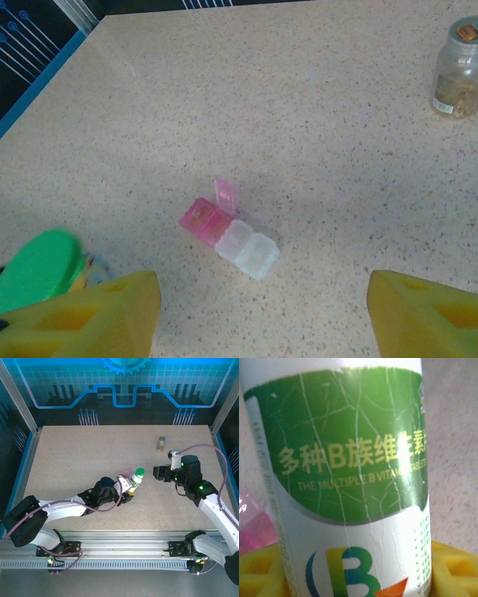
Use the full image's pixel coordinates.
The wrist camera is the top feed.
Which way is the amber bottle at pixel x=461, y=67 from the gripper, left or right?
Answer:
Right
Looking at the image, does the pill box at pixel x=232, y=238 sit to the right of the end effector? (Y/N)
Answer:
N
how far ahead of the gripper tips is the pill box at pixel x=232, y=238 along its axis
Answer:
0.190 metres
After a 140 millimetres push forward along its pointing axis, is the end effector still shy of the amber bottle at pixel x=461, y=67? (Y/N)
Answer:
Y
